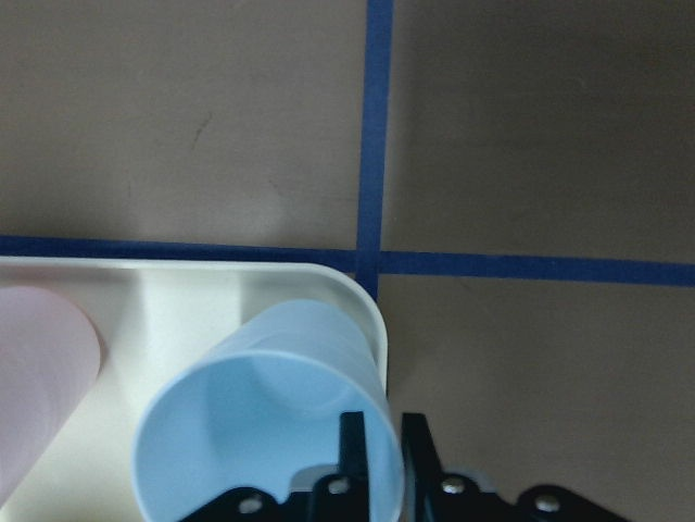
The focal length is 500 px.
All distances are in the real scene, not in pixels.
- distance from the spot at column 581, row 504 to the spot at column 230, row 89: 0.178 m
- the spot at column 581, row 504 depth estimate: 0.106 m
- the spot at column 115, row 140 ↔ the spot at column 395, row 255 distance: 0.123 m
